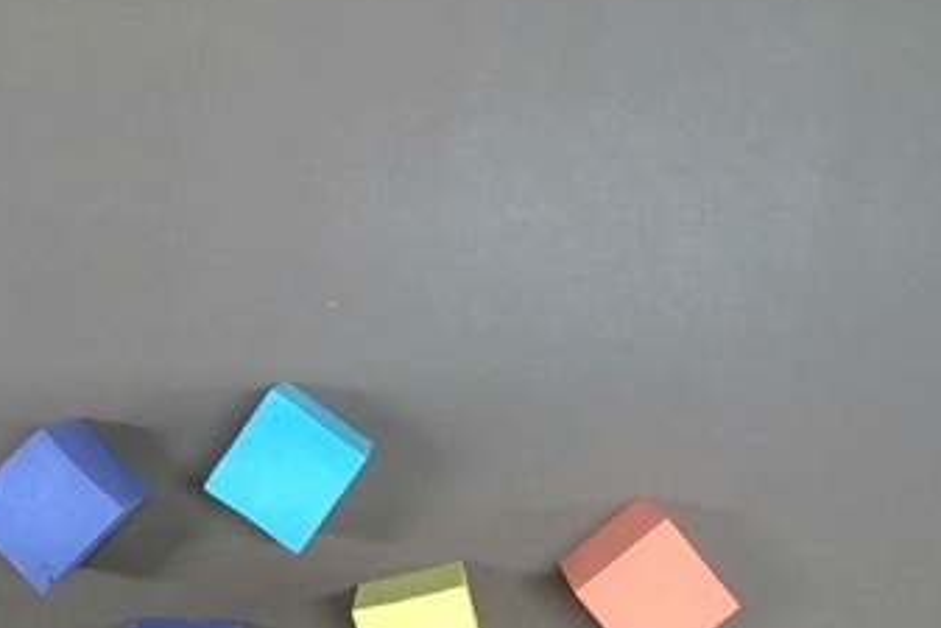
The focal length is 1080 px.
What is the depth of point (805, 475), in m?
0.587
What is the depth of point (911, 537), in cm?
59.0
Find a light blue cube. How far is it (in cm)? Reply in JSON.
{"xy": [294, 459], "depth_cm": 52.8}
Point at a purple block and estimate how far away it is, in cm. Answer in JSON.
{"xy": [60, 495], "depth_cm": 52.6}
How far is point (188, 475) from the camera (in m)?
0.594
